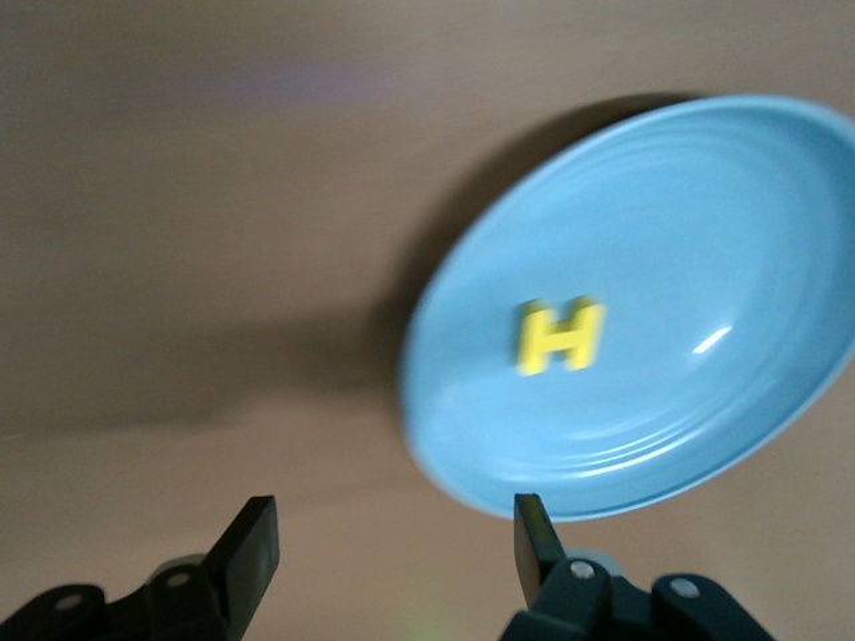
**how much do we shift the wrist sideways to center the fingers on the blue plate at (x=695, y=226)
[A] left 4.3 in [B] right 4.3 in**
[B] right 4.3 in

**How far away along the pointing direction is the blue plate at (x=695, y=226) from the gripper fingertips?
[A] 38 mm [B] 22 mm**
[A] 38 mm

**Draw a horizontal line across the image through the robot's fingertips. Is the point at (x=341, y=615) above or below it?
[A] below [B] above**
[A] below

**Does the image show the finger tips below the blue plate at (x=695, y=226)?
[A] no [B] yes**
[B] yes

